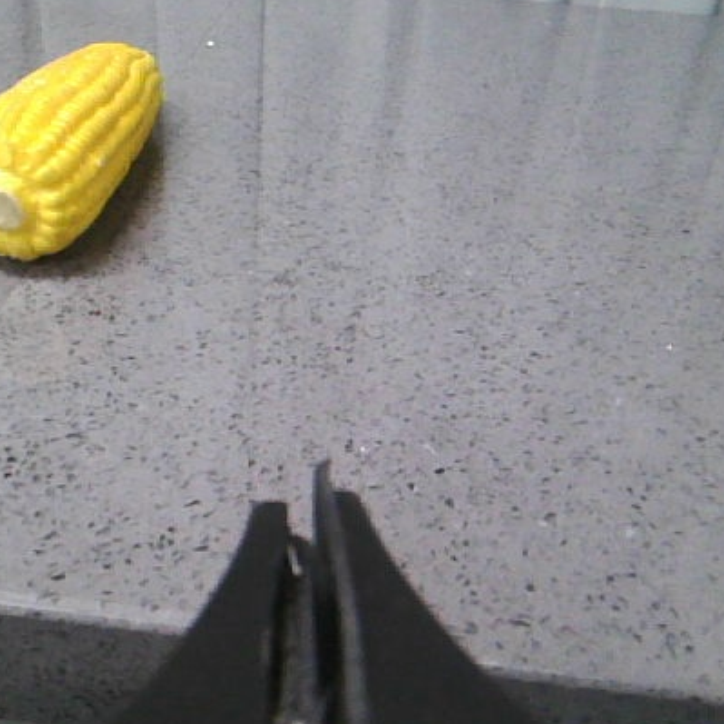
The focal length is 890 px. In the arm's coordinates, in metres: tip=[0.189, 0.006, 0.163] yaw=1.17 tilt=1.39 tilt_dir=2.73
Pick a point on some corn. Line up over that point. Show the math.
Corn: at (29, 171)
Where the gripper would land: below the picture
Error right in the picture ≈ -0.085 m
Error up in the picture ≈ 0.179 m
Picture right, in the arm's axes = (cos(yaw), sin(yaw)) = (cos(1.17), sin(1.17)) = (0.390, 0.921)
Picture up, in the arm's axes = (-sin(yaw), cos(yaw)) = (-0.921, 0.390)
Move = error right × picture right + error up × picture up = -0.085 × (0.390, 0.921) + 0.179 × (-0.921, 0.390) = (-0.198, -0.008) m
New position = tip + move = (0.189, 0.006) + (-0.198, -0.008) = (-0.009, -0.002) m
Distance to move = √((-0.198)² + (-0.008)²) = 0.198 m
Lined up already (within 0.02 m)? 0.198 ≥ 0.02, so no
